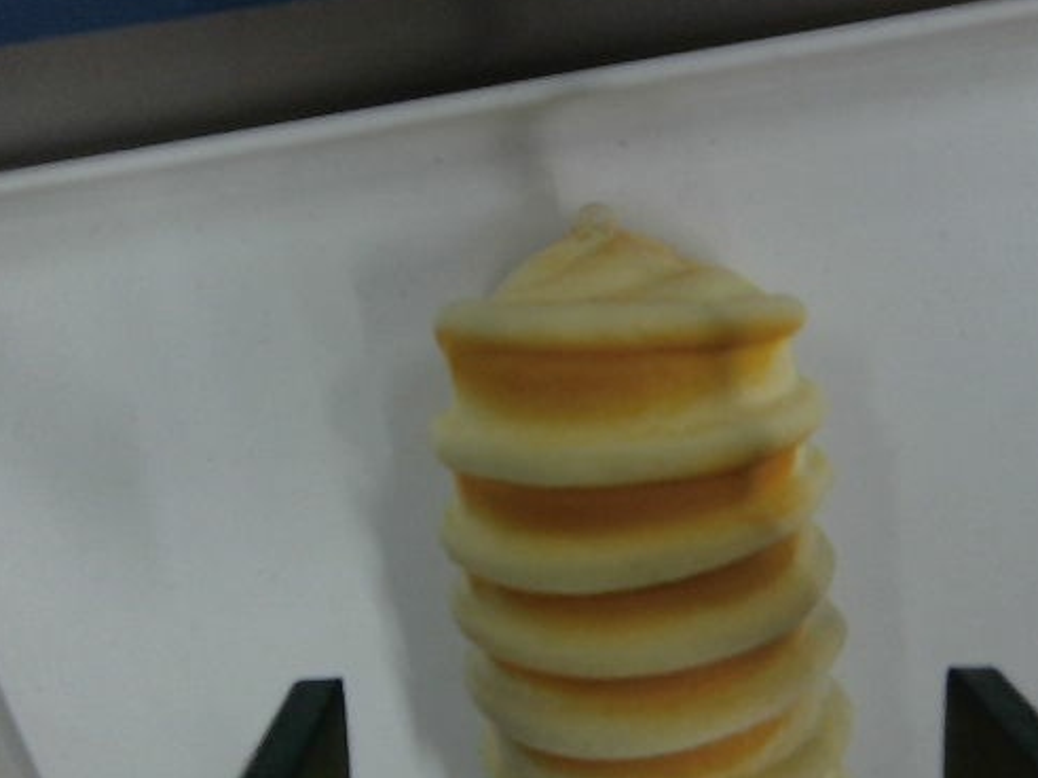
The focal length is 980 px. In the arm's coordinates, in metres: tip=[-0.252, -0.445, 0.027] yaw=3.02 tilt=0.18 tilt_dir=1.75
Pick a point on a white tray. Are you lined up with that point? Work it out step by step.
White tray: pixel (165, 381)
Where the gripper would land: (638, 694)
Offset right in the picture ≈ -0.081 m
Offset up in the picture ≈ 0.045 m
Picture right, in the arm's axes = (cos(yaw), sin(yaw)) = (cos(3.02), sin(3.02)) = (-0.993, 0.121)
Picture up, in the arm's axes = (-sin(yaw), cos(yaw)) = (-0.121, -0.993)
Move = offset right × picture right + offset up × picture up = -0.081 × (-0.993, 0.121) + 0.045 × (-0.121, -0.993) = (0.075, -0.054) m
Goal = tip + move = (-0.252, -0.445) + (0.075, -0.054) = (-0.177, -0.499) m
Distance to move = √(0.075² + (-0.054)²) = 0.092 m
Lined up (within 0.02 m)? 0.092 ≥ 0.02, so no
